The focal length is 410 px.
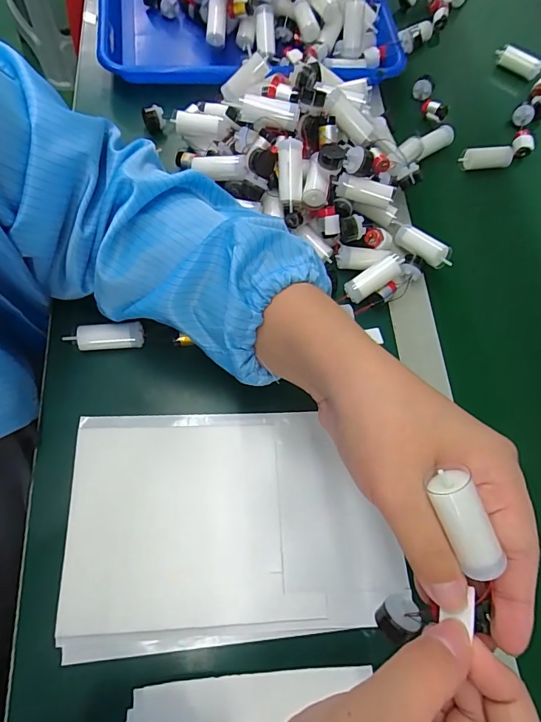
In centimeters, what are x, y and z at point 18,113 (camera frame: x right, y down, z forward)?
(-13.5, -13.2, 22.2)

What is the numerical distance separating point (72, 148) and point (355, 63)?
0.381m

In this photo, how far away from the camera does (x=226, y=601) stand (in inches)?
11.18

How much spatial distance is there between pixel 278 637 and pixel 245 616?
0.026 metres

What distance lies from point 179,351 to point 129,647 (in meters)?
0.208

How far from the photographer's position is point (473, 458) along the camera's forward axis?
0.625ft

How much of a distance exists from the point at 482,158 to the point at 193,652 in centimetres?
53.6

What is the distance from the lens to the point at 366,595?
28.8cm

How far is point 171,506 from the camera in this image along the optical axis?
30.7 cm

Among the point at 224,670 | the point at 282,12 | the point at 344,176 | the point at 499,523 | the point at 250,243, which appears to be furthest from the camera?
the point at 282,12

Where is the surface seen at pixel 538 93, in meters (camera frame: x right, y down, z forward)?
(0.332, -0.331, 0.514)

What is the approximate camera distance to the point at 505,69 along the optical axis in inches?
21.36

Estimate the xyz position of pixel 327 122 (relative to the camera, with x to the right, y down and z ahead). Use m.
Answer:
(0.048, -0.202, 0.351)

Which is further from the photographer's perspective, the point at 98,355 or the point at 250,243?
the point at 98,355

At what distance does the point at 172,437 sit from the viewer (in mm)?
319

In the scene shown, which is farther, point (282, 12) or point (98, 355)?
point (282, 12)

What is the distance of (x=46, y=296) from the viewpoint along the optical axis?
31.5 centimetres

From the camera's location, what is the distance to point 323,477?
314 mm

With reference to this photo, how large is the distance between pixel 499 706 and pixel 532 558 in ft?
0.207

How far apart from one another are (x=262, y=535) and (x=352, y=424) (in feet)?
0.487

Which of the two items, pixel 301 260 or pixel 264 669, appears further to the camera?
pixel 264 669

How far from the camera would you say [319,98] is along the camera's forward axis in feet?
1.152

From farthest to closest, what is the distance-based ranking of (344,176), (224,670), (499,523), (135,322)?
(344,176)
(135,322)
(224,670)
(499,523)
